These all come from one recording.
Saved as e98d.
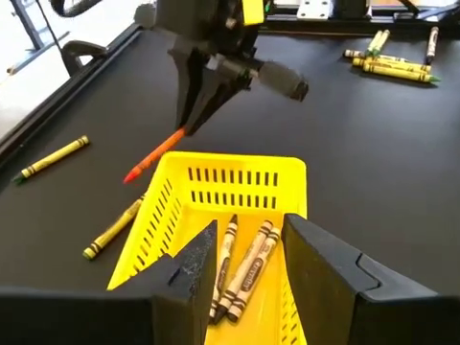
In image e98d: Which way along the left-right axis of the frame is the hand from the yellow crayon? right
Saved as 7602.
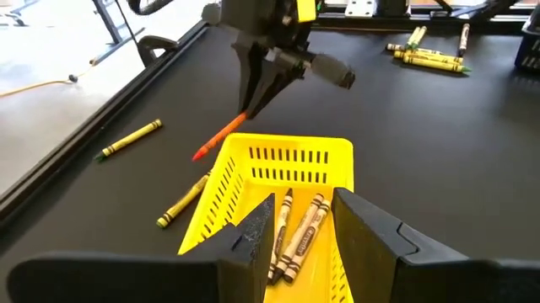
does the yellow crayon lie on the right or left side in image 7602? left
